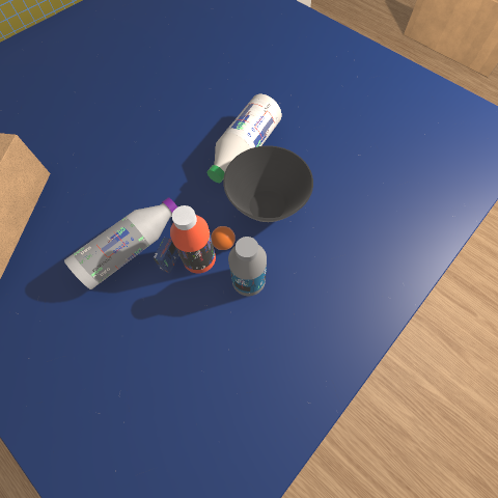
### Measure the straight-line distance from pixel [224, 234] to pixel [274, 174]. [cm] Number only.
15

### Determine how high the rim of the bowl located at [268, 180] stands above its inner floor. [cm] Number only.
7

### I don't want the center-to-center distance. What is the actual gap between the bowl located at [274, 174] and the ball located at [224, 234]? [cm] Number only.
3

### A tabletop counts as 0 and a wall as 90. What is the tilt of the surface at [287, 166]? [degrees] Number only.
64

